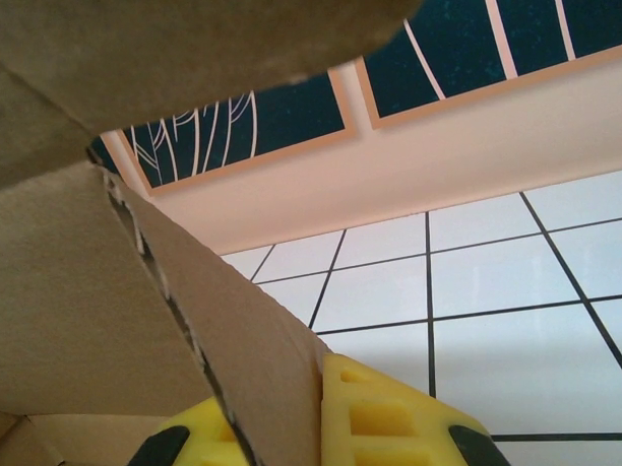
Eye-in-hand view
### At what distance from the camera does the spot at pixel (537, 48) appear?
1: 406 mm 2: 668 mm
1

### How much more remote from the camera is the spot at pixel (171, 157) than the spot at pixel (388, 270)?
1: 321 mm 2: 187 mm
2

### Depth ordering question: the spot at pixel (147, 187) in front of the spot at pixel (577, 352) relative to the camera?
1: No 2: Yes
1

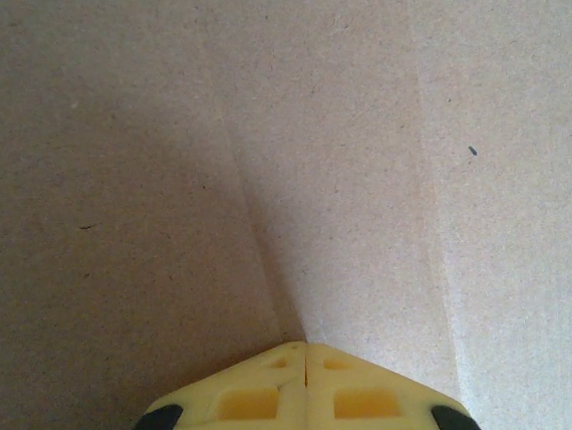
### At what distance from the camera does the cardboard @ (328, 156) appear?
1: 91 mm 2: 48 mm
1

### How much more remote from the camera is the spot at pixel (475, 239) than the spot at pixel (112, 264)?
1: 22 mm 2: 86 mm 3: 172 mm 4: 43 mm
4

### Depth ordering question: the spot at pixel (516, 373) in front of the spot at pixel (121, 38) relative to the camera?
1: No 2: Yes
1

